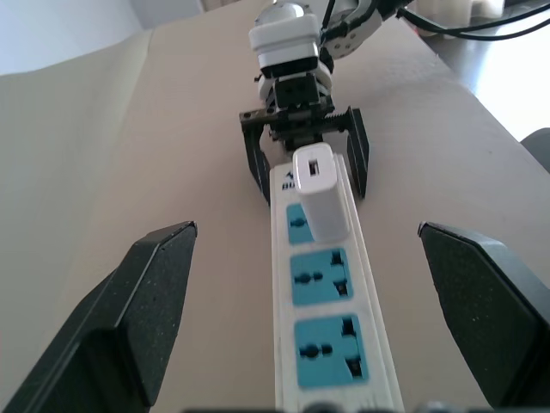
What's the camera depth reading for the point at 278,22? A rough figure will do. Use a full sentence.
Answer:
Measured from the camera, the point at 278,22 is 0.22 m away.
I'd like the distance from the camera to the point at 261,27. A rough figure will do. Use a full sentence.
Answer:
By my estimate, the point at 261,27 is 0.22 m from the camera.
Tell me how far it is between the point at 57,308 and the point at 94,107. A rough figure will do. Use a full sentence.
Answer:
The actual distance between the point at 57,308 and the point at 94,107 is close to 0.33 m.
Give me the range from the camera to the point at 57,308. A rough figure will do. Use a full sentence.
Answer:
The point at 57,308 sits 0.28 m from the camera.
